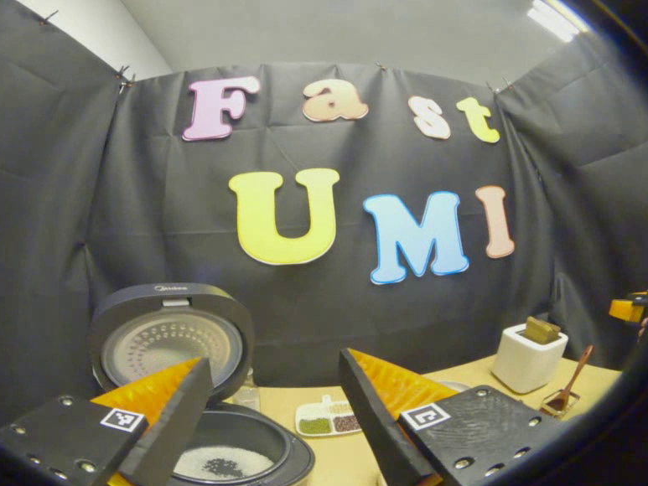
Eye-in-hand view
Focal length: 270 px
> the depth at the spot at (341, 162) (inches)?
Depth: 35.0 in.
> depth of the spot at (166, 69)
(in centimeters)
I'd estimate 173.0 cm.
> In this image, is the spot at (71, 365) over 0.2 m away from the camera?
Yes.
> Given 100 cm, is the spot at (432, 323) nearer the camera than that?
Yes.
